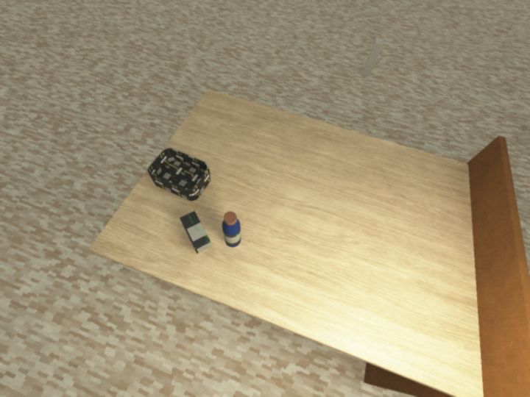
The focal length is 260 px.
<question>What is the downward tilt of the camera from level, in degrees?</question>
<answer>around 59 degrees</answer>
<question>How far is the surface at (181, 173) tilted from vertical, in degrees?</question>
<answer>around 90 degrees</answer>
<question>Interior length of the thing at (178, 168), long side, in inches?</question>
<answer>around 5.9 in</answer>
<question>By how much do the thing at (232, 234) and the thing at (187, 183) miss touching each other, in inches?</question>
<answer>around 5.8 in</answer>
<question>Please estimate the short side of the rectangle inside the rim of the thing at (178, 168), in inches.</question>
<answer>around 4.0 in</answer>
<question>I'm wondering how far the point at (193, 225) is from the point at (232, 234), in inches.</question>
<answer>around 4.9 in</answer>
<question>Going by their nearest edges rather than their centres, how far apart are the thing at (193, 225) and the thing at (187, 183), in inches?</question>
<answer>around 2.2 in</answer>
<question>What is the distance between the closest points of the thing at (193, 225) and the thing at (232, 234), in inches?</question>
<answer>around 1.4 in</answer>
